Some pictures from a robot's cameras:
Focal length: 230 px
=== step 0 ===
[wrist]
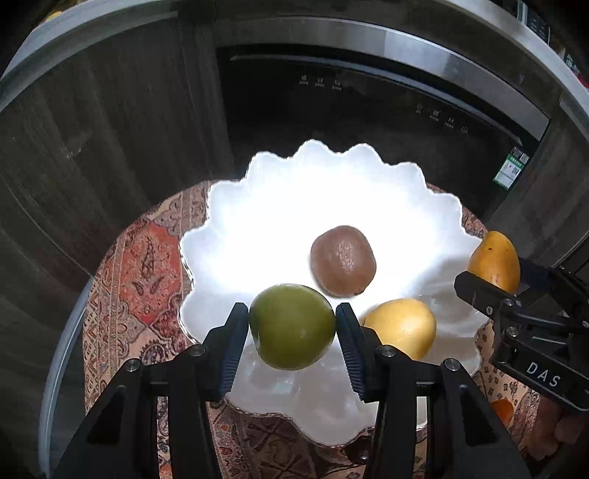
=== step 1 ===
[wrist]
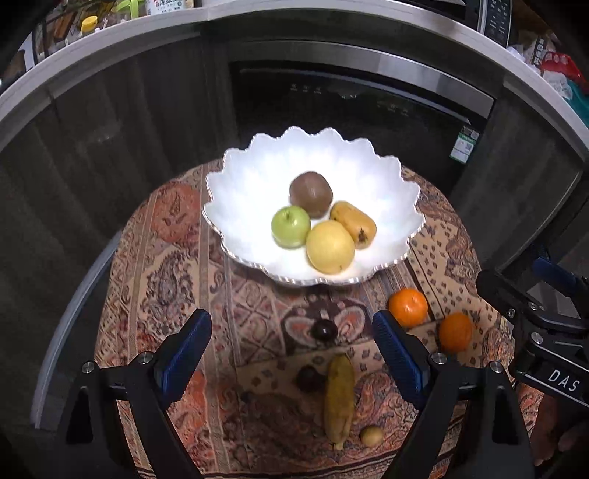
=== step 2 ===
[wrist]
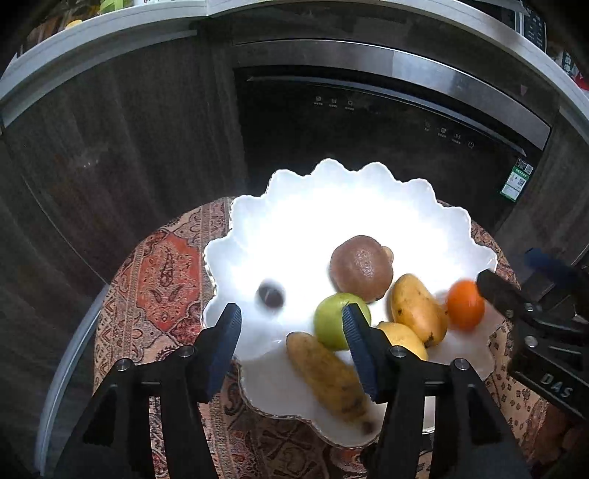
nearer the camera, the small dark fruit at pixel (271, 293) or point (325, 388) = Point (325, 388).
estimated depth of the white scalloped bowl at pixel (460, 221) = 20.8 centimeters.
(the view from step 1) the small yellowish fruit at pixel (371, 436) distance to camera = 15.3 centimeters.
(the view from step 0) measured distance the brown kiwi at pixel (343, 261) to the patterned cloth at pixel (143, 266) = 22.8 centimeters.
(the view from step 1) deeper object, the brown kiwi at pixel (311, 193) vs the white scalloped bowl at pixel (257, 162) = The white scalloped bowl.
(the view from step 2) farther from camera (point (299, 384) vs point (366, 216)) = Point (366, 216).
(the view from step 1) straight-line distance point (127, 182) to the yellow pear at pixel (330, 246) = 41.7 centimeters.
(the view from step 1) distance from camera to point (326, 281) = 20.9 centimeters.
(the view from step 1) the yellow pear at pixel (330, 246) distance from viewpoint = 23.6 centimeters.
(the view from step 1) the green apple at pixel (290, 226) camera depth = 26.3 centimeters.
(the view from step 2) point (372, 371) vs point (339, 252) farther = Point (339, 252).
